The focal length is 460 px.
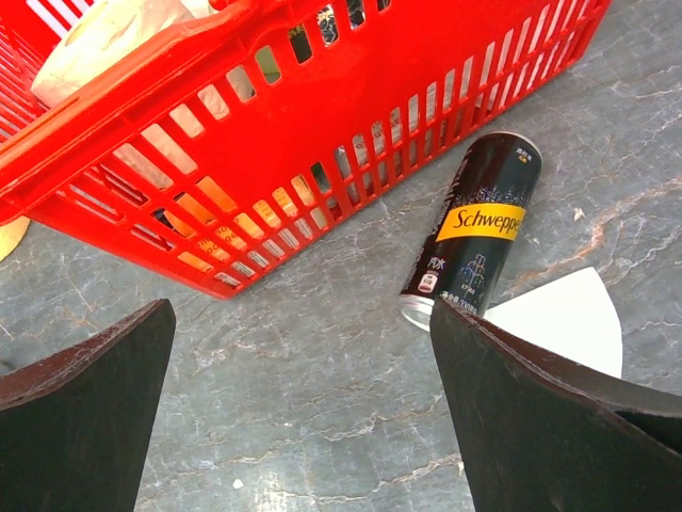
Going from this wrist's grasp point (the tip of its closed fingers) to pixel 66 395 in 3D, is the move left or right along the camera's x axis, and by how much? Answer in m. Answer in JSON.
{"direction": "left", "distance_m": 0.037}

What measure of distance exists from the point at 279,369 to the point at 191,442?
3.48 inches

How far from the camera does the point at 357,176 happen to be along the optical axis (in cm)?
33.7

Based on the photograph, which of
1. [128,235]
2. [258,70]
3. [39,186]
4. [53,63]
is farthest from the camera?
[53,63]

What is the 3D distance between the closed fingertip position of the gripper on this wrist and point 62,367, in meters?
0.075

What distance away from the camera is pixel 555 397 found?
0.078 meters

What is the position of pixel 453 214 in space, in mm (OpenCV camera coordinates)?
(77, -28, 324)

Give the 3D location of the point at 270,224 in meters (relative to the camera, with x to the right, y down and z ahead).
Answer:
(-0.051, -0.022, 0.324)

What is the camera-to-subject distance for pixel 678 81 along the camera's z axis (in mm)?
392

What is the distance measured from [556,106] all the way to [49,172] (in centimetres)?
39.0

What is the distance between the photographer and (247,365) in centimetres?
36.5

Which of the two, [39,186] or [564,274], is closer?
[39,186]

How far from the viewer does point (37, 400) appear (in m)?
0.071

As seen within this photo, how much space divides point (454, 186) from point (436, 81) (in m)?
0.076

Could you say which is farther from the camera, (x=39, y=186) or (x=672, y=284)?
(x=672, y=284)

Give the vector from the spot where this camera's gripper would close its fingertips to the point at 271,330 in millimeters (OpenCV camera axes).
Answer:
(-45, 43, 225)

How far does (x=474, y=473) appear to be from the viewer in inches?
4.52

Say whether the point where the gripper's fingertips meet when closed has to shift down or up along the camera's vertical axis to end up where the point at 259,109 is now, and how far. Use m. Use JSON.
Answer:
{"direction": "up", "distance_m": 0.092}

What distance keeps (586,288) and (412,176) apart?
0.526 ft

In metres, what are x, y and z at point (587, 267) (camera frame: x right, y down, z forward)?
(0.178, 0.008, 0.344)

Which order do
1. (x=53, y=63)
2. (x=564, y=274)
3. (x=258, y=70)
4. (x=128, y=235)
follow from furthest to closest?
1. (x=564, y=274)
2. (x=53, y=63)
3. (x=128, y=235)
4. (x=258, y=70)

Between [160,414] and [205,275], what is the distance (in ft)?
0.426

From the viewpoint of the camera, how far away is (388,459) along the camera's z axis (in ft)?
1.040

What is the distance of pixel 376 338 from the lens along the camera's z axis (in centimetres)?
35.3

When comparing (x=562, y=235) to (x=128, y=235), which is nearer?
(x=128, y=235)

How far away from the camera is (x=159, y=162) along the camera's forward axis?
0.710ft

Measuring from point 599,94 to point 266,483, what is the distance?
16.19 inches
